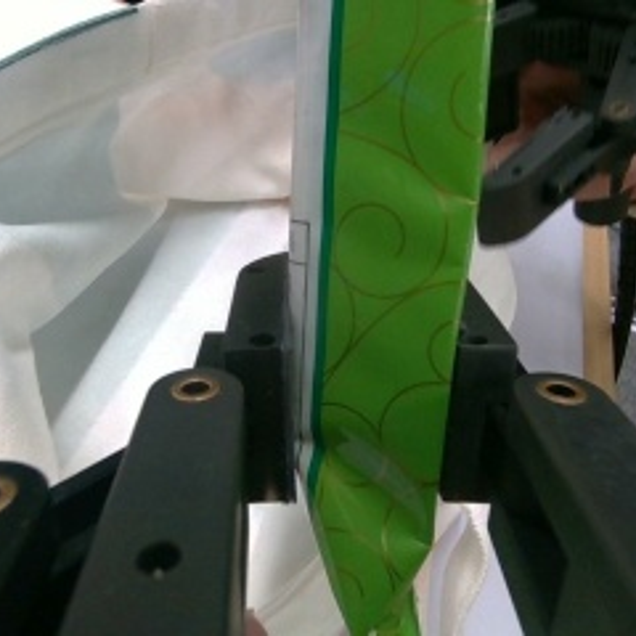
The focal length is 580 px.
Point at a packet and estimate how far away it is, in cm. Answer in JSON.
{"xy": [393, 306], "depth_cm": 7.7}
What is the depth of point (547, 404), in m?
0.074
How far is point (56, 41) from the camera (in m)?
0.192
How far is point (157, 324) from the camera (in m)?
0.274
